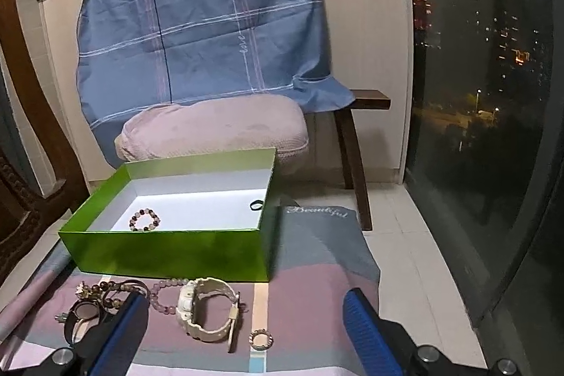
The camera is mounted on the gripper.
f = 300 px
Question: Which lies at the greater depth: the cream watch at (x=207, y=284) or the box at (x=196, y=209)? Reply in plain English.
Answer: Looking at the cream watch at (x=207, y=284) and the box at (x=196, y=209), the one further back is the box.

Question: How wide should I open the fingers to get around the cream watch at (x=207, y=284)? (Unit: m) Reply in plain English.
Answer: The cream watch at (x=207, y=284) has a width of 0.058 meters.

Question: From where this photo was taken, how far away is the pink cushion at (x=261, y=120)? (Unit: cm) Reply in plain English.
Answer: In this image, the depth of the pink cushion at (x=261, y=120) is roughly 56.7 centimeters.

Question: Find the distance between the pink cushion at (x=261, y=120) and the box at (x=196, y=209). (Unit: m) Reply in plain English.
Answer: The Euclidean distance from the pink cushion at (x=261, y=120) to the box at (x=196, y=209) measures 0.225 meters.

